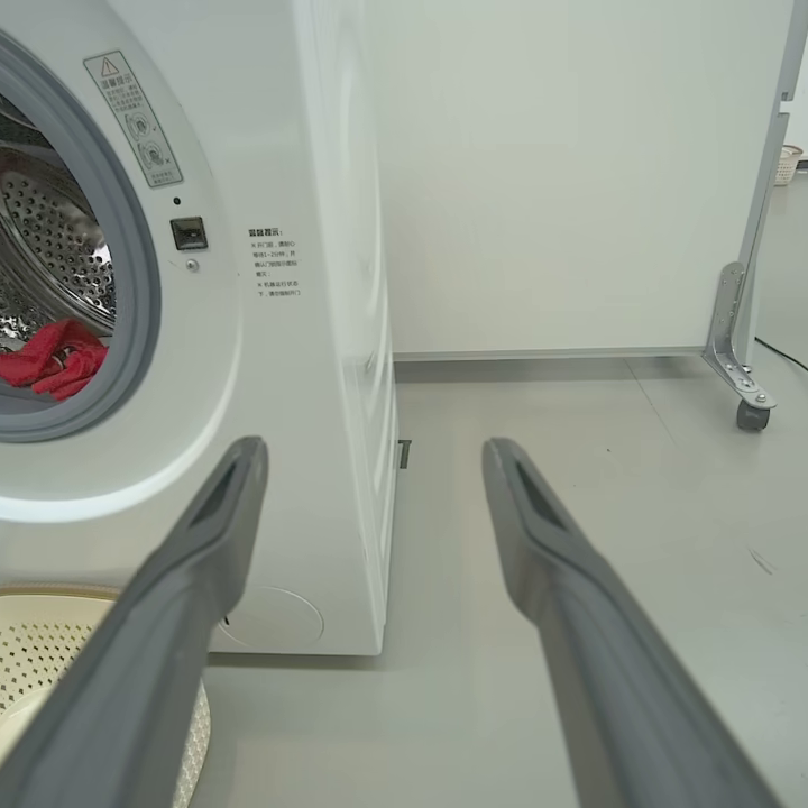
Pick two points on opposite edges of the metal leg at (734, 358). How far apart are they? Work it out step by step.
Actual size ≈ 23.6 cm
Opposite edges: (718, 285), (750, 429)
Apparent size = sqrt((750 - 718)^2 + (429 - 285)^2) = 148 px
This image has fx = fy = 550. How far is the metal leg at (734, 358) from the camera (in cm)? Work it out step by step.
Distance from the camera = focal length * actual size / apparent size = 550 * 23.6 / 148 = 87.7 cm
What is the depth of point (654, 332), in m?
0.935
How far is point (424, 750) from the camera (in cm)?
49.4
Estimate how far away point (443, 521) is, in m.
0.745
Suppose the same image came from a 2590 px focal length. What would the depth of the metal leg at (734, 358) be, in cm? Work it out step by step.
Distance from the camera = focal length * actual size / apparent size = 2590 * 23.6 / 148 = 413.0 cm
